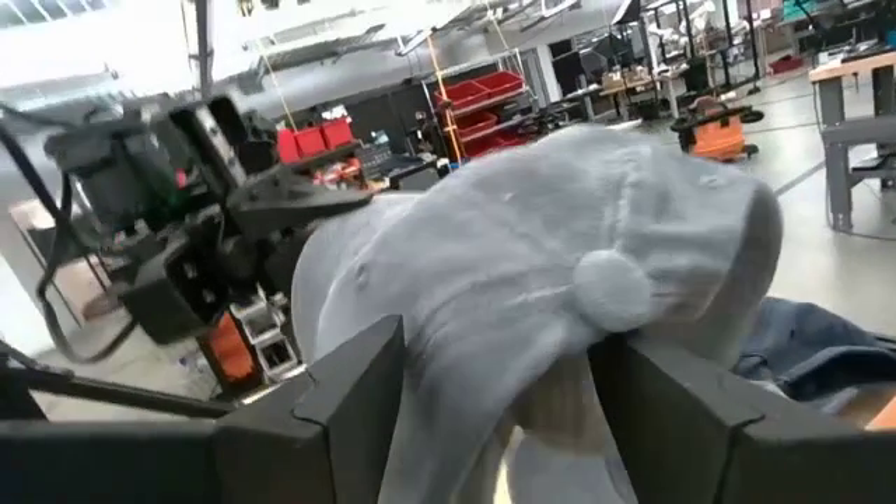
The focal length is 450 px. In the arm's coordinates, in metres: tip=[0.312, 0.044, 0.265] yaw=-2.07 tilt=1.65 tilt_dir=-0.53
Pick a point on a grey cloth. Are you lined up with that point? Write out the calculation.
Grey cloth: pixel (590, 237)
Where the gripper would land if lowered straight down: (493, 331)
Error right in the picture ~ 0.028 m
Error up in the picture ~ 0.001 m
Picture right, in the arm's axes = (cos(yaw), sin(yaw)) = (cos(-2.07), sin(-2.07)) = (-0.479, -0.878)
Picture up, in the arm's axes = (-sin(yaw), cos(yaw)) = (0.878, -0.479)
Move = error right * picture right + error up * picture up = 0.028 * (-0.479, -0.878) + 0.001 * (0.878, -0.479) = (-0.013, -0.025) m
Target = tip + move = (0.312, 0.044) + (-0.013, -0.025) = (0.299, 0.019) m
Length of the move = sqrt((-0.013)**2 + (-0.025)**2) = 0.028 m
Lined up (within 0.02 m)? 0.028 >= 0.02, so no
